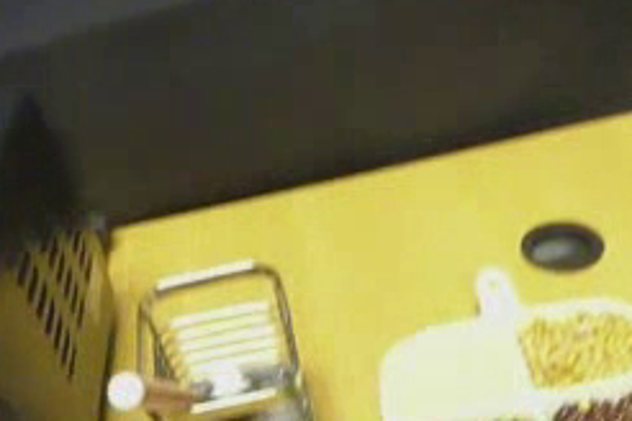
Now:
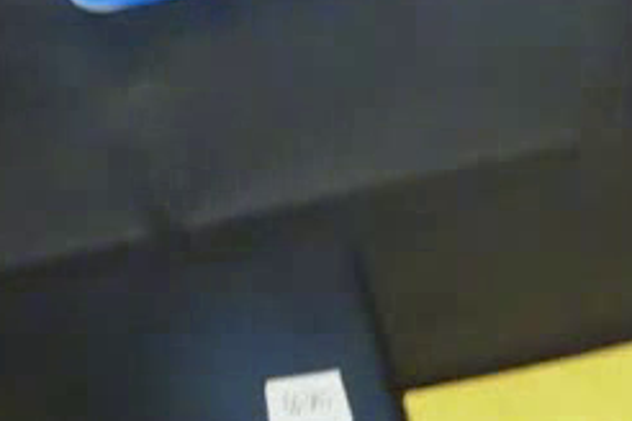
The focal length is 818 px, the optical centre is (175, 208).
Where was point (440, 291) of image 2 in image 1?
[179, 118]
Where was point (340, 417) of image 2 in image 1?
out of view
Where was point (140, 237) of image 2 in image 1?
out of view
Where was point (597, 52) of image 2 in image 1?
out of view
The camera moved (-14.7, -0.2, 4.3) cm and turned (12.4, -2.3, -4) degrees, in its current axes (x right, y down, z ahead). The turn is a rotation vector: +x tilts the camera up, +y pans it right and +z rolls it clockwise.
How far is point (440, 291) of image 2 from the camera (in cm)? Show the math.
Match in image 1: (179, 118)
Lens distortion: too large to triangulate
Depth by eye ≈ 51.2 cm
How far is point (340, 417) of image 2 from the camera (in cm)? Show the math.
Match in image 1: out of view, so can't triangulate
Depth by eye ≈ 27.1 cm
